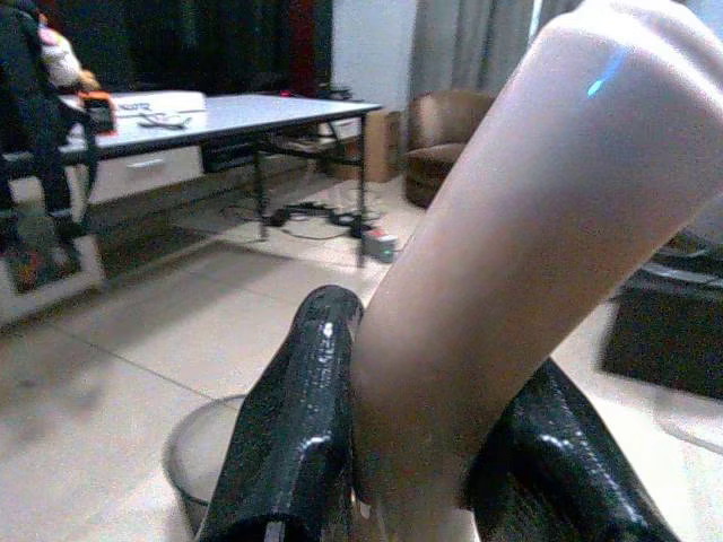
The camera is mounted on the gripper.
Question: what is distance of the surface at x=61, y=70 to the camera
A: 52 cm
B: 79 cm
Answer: B: 79 cm

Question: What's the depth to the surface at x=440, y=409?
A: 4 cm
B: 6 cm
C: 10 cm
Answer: B: 6 cm

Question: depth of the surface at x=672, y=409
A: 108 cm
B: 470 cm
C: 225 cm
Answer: A: 108 cm

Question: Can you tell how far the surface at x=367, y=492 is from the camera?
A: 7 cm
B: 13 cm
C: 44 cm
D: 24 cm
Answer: A: 7 cm

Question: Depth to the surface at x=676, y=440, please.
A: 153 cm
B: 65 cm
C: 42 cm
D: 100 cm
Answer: D: 100 cm

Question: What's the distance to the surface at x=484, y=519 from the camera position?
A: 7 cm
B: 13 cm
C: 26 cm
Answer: A: 7 cm

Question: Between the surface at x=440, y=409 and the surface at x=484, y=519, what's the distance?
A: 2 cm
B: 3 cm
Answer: A: 2 cm

